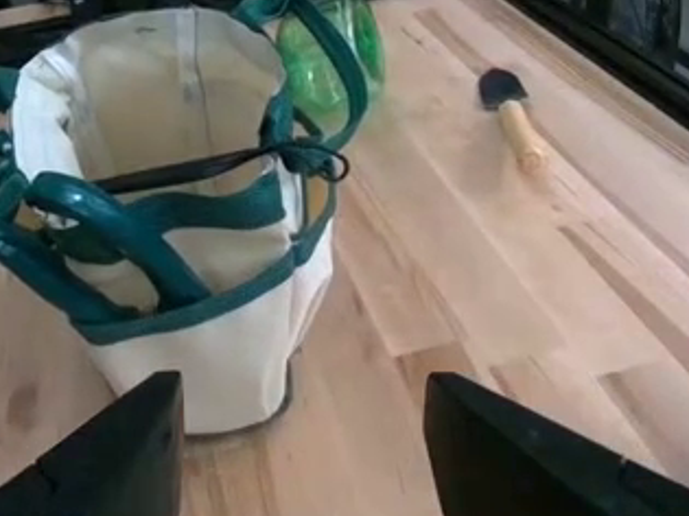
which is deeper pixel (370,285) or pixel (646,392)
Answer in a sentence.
Seen from the camera, of pixel (370,285) and pixel (646,392) the further one is pixel (370,285).

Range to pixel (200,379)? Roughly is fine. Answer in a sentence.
The distance between the lens and pixel (200,379) is 0.30 meters.

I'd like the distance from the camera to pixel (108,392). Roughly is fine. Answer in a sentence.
Pixel (108,392) sits 0.37 meters from the camera.

